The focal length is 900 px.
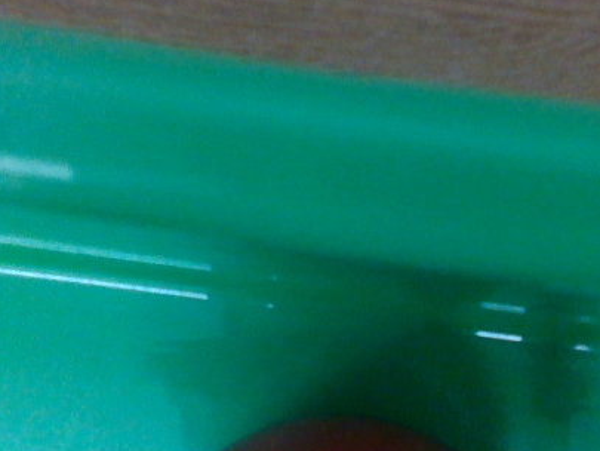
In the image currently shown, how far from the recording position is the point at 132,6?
0.19 meters

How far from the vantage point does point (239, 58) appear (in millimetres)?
192

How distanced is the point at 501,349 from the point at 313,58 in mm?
72

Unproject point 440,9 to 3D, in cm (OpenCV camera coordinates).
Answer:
(2.9, -4.4, 18.7)

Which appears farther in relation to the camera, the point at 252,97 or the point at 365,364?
the point at 365,364

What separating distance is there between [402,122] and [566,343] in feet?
0.45

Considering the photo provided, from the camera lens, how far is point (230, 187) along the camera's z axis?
63mm

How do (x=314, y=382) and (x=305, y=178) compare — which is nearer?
(x=305, y=178)

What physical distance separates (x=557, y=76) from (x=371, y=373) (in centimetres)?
7.3

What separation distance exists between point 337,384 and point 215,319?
0.095ft

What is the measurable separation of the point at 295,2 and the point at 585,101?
0.208 feet

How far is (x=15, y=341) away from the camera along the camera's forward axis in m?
0.19

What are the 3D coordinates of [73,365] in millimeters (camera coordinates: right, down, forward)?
(-47, 30, 194)

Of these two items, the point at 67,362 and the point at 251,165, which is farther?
the point at 67,362

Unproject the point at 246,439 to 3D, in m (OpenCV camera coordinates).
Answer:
(-0.010, 0.038, 0.162)

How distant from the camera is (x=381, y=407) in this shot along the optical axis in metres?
0.19

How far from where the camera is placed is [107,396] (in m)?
0.19

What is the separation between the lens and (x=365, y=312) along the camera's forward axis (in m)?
0.19

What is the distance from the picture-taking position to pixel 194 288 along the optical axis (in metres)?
0.19

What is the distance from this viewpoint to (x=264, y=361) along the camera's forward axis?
190mm

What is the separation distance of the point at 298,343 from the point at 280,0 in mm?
71
